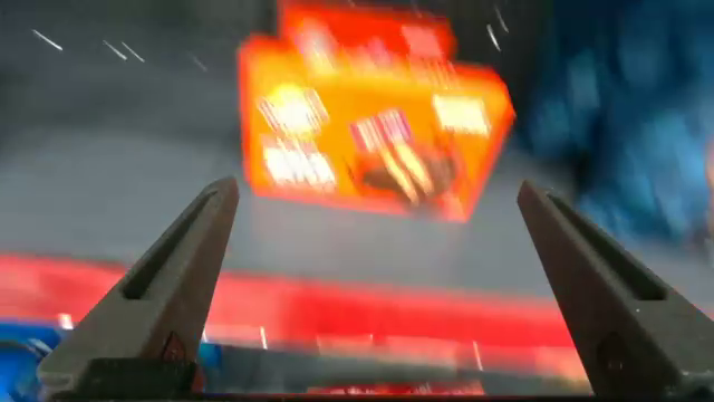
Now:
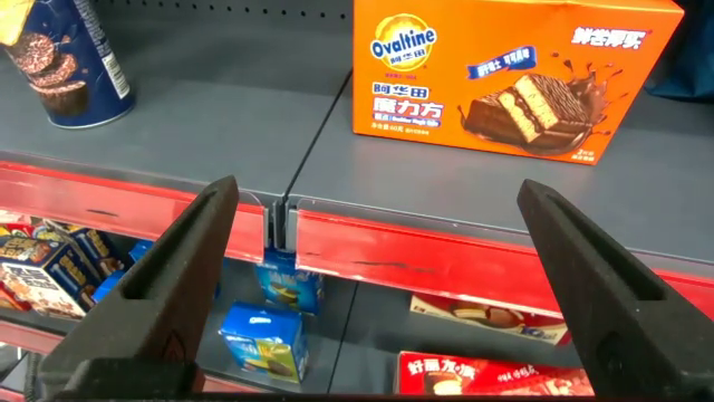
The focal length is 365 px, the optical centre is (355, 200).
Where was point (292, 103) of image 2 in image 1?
[183, 157]
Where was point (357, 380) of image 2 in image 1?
out of view
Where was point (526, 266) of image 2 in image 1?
[410, 314]
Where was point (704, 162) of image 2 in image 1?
hidden
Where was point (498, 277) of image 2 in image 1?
[388, 327]
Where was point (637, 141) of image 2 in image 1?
[495, 192]
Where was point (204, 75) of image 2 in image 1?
[79, 124]
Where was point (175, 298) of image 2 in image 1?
on the gripper
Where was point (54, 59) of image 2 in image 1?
out of view
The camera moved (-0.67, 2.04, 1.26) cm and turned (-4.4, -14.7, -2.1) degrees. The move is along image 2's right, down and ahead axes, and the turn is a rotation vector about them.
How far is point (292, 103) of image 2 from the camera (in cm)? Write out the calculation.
Match in image 1: (183, 157)
Lens distortion: small
With the camera's turn undone = (183, 157) rotated by (4.4, 14.7, 2.1) degrees = (288, 129)
Shift in y = 129 - 103 = 26 px
Pixels from centre = 129 - 200 = -71 px
Depth = (focal length * move down - pixels from centre * move ahead) / shift = (365 * 2.04 - (-71) * 1.26) / 26 = (744.6 - (-89.46)) / 26 = 834.06 / 26 = 32.1 cm
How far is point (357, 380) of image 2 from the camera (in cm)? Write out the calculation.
Match in image 1: out of view, so can't triangulate
Estimated depth ~ 54.5 cm
